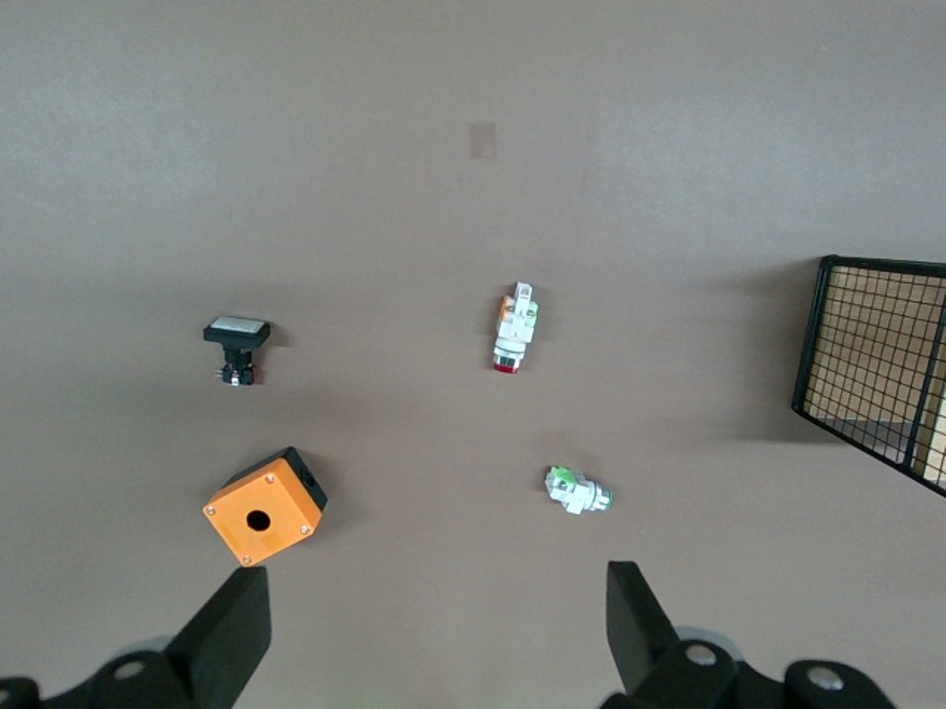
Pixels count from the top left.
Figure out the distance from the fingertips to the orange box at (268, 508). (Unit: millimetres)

401

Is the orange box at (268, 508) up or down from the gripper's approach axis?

down

